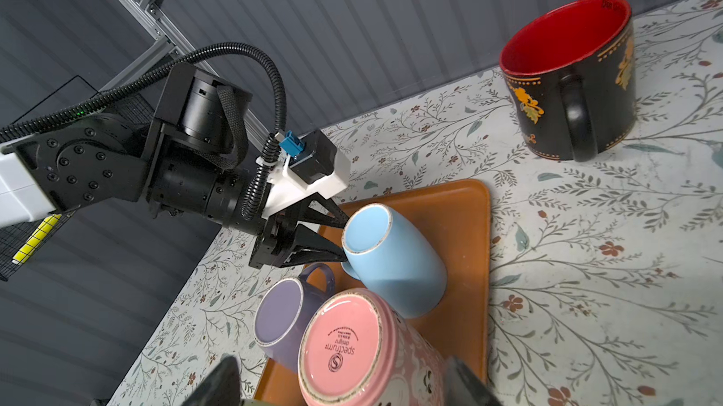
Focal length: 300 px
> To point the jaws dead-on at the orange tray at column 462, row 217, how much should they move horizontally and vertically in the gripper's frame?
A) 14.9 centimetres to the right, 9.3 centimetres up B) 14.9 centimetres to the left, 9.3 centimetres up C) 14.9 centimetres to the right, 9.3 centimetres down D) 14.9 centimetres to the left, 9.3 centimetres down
C
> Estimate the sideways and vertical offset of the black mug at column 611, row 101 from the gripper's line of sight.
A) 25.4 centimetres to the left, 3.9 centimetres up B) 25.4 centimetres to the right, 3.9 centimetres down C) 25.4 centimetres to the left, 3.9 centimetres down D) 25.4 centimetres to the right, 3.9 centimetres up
D
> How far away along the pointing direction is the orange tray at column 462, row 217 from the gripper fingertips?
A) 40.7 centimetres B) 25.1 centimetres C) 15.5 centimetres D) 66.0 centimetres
B
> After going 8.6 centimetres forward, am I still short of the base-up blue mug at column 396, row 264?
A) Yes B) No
A
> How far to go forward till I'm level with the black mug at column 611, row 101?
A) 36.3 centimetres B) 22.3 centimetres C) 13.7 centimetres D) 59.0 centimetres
B
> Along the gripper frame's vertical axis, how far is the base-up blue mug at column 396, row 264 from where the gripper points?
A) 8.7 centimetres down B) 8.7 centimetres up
A
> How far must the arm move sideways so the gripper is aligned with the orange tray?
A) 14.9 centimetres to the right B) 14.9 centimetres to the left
A
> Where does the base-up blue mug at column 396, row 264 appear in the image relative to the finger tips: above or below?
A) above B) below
A
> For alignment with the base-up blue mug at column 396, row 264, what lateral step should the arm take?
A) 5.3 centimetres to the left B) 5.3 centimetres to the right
B
